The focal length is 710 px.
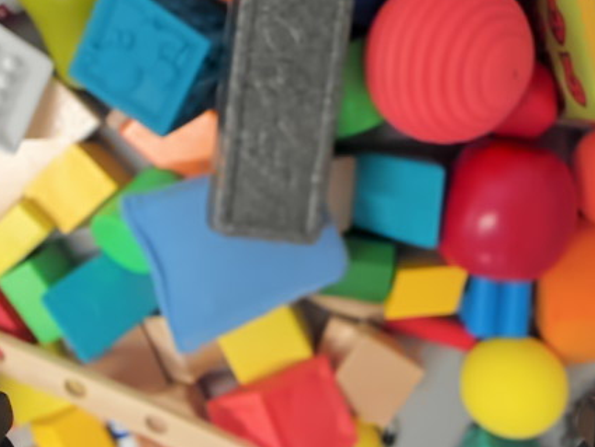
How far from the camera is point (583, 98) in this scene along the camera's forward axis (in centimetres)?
35.4

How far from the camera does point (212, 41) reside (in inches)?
12.82

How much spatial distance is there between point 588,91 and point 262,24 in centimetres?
16.3

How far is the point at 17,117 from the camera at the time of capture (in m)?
0.372

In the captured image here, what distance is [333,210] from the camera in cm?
39.8

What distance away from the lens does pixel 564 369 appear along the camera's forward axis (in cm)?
45.5

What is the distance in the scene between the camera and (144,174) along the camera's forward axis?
0.404 metres

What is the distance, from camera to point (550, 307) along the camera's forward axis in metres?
0.400

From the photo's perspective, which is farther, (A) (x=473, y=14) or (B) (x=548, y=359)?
(B) (x=548, y=359)

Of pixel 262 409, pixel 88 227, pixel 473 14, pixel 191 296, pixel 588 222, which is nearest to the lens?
pixel 473 14

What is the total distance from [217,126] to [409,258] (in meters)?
0.146

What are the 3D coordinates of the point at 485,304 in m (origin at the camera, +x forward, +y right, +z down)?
(0.404, 0.108, 0.047)

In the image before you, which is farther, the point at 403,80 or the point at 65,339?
the point at 65,339

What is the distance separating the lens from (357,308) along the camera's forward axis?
1.413ft

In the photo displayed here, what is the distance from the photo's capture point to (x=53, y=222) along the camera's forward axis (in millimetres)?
400

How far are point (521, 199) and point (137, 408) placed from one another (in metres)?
0.233

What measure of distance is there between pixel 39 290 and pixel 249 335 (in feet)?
0.387

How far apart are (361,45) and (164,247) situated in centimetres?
14.3

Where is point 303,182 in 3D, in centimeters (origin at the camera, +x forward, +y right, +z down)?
(32.7, 0.3, -1.9)

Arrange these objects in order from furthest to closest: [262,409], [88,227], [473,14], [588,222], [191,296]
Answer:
1. [88,227]
2. [588,222]
3. [262,409]
4. [191,296]
5. [473,14]

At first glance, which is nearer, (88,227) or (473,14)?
(473,14)

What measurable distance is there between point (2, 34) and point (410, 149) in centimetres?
22.4

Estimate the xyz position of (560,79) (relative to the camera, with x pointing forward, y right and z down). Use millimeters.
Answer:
(370, 139, -76)
